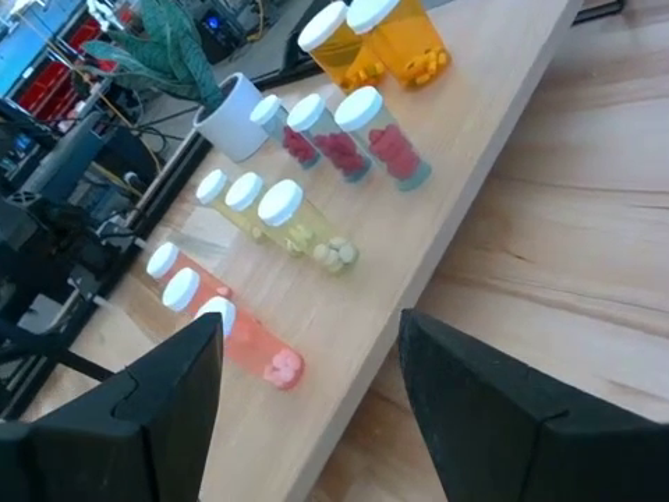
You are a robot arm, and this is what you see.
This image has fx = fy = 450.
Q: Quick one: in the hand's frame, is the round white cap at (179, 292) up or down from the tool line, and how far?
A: 5.8 centimeters down
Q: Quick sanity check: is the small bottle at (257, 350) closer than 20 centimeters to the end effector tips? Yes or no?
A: yes
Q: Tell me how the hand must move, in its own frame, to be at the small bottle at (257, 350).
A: 1.7 centimeters left, 7.5 centimeters down, 10.9 centimeters forward
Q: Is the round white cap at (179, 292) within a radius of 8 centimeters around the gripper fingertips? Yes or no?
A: no
